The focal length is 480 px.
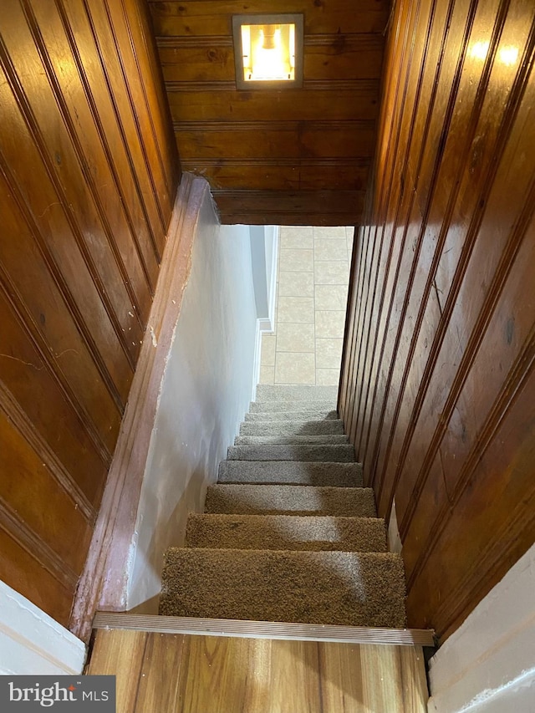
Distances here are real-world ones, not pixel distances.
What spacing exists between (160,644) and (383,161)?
5.18 ft

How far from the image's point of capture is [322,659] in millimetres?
1034

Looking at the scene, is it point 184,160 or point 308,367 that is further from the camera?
point 308,367

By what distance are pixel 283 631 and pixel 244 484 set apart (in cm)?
128

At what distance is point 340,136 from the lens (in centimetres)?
189

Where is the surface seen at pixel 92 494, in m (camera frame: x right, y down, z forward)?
(-0.43, 0.34, 1.17)

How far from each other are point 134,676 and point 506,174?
1184 mm

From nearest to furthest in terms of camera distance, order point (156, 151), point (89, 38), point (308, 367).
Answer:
point (89, 38) < point (156, 151) < point (308, 367)

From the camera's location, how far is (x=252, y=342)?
14.8ft

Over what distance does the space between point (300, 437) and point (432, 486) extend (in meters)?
1.95

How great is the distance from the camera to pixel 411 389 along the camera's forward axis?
1236 mm

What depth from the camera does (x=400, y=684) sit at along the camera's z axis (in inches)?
39.6

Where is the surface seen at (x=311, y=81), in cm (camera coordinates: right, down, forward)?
(16, -99, 172)

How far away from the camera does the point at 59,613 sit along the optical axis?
101 cm

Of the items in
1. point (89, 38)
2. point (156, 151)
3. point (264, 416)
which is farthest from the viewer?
point (264, 416)

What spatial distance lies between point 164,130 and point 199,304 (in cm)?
72

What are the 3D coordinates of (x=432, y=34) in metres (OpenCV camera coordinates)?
(0.36, -0.71, 1.04)

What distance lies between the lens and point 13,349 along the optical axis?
0.86 metres

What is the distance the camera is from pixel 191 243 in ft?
6.28

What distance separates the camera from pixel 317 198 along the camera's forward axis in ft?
7.17

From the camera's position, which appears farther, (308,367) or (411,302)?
(308,367)

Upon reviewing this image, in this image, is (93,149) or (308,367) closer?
(93,149)

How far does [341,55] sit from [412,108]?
58cm
